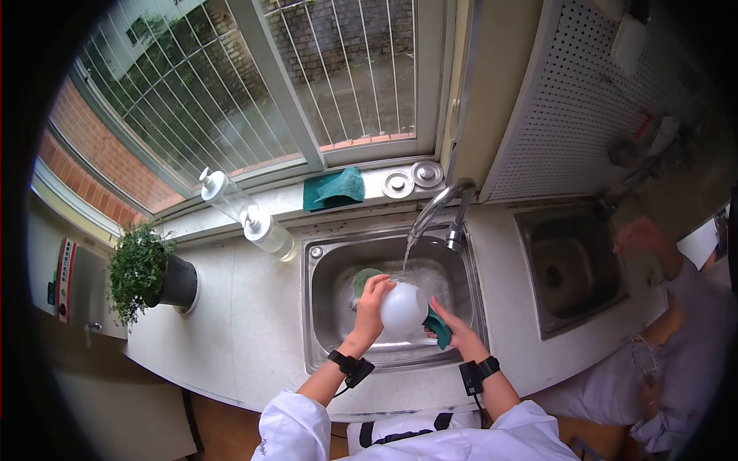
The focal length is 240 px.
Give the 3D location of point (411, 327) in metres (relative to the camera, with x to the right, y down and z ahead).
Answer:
(0.052, 0.191, 0.488)

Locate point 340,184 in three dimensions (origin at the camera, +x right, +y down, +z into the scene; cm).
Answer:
(-11.8, -13.7, 56.1)

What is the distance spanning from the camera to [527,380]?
489mm

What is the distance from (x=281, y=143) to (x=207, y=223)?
39.1 centimetres

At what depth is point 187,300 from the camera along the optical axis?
1.971 ft

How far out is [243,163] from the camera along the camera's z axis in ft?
2.458

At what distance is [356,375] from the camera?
1.374ft

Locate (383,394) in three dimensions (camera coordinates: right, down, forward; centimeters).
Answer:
(-1.2, 40.1, 51.9)

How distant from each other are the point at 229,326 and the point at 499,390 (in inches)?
30.38

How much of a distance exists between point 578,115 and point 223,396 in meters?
1.242

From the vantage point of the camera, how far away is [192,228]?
63.7 cm

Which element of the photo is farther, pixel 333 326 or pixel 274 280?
pixel 333 326

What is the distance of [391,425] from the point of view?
0.411 m

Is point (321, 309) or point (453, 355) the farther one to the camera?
point (321, 309)

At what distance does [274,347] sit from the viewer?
0.578m

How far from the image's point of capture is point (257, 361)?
56.4cm

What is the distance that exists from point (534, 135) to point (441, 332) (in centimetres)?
46.2

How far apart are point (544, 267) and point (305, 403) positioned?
90.8 cm

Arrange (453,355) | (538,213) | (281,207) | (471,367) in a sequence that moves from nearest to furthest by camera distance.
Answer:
1. (471,367)
2. (453,355)
3. (281,207)
4. (538,213)

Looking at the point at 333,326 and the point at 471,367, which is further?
the point at 333,326

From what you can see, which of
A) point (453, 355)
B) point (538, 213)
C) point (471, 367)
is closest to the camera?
point (471, 367)

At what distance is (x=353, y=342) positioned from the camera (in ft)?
1.394

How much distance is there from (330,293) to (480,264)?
521 millimetres
